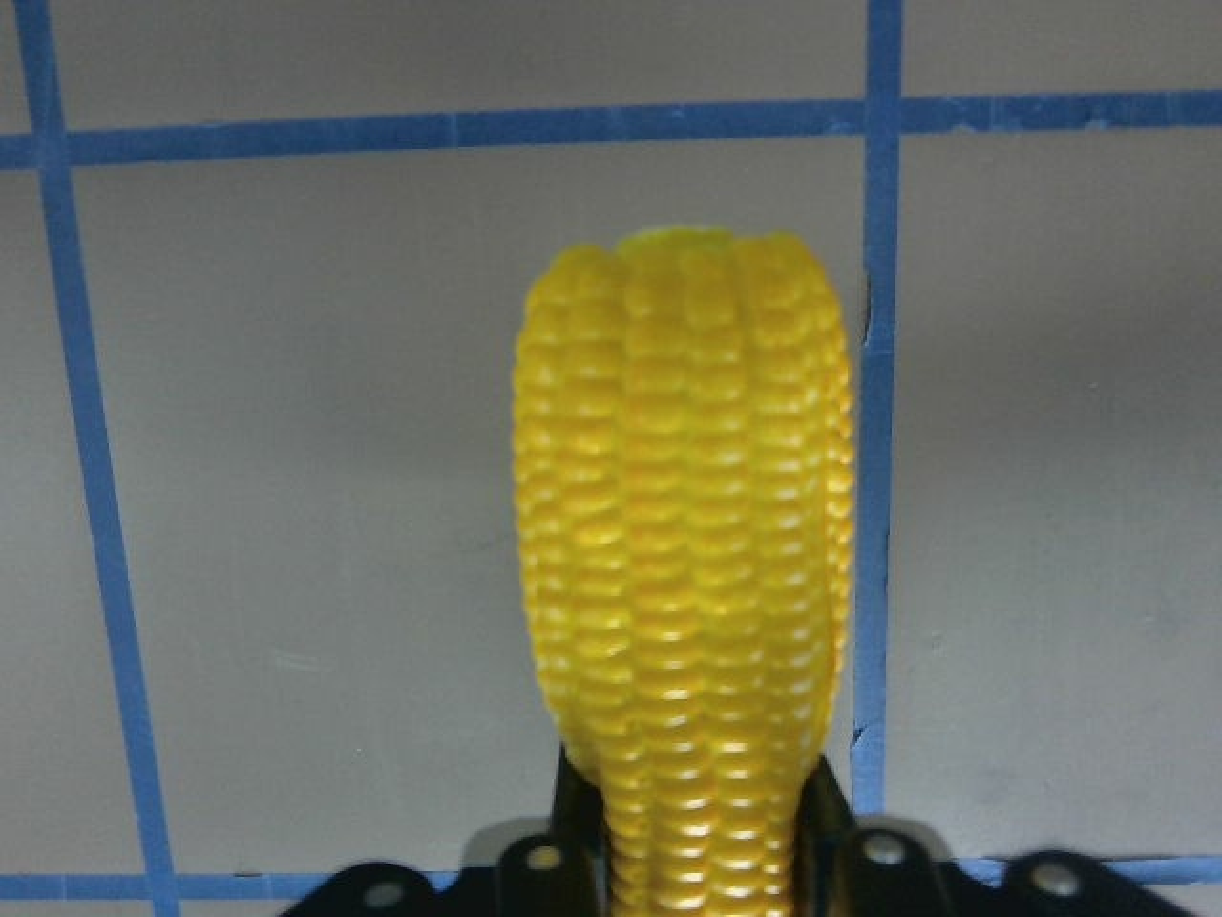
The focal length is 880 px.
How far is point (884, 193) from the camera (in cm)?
25.2
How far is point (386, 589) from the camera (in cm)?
27.6
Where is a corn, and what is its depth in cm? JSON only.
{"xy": [684, 400], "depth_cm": 11.9}
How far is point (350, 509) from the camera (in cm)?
27.2
